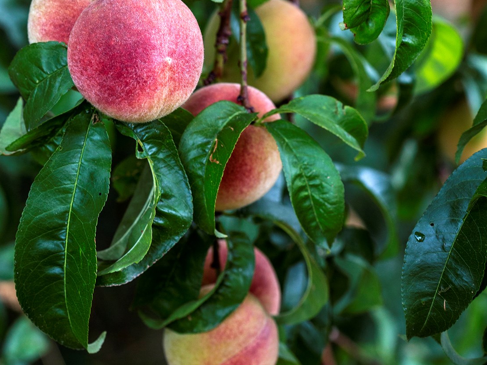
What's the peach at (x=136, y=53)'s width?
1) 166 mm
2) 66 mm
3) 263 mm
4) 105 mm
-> 2
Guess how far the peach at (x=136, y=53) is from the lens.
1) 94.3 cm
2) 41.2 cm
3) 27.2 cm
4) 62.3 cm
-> 2
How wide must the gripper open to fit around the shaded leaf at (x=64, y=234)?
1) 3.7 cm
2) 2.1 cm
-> 1
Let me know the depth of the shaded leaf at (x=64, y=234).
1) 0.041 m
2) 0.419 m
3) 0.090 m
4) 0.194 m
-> 2
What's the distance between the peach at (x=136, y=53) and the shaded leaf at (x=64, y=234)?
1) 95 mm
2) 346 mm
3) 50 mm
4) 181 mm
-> 1
